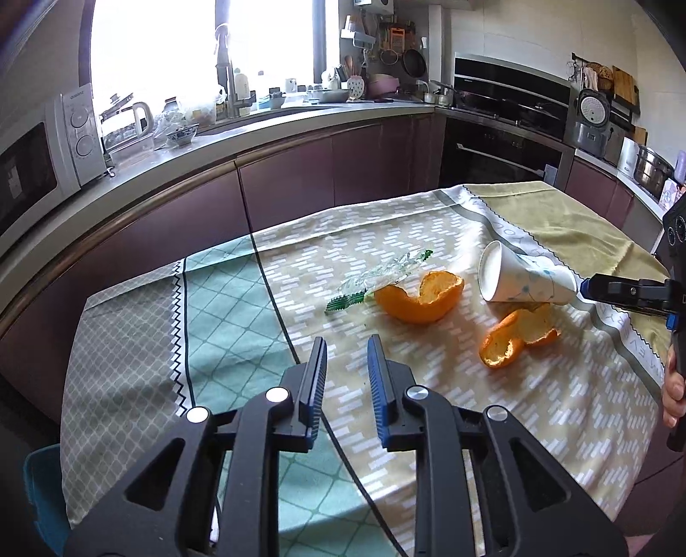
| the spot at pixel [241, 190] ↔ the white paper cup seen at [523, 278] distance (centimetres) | 56.6 |
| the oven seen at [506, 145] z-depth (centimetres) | 121.3 |
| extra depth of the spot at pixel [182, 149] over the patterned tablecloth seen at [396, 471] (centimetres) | 32.0 |
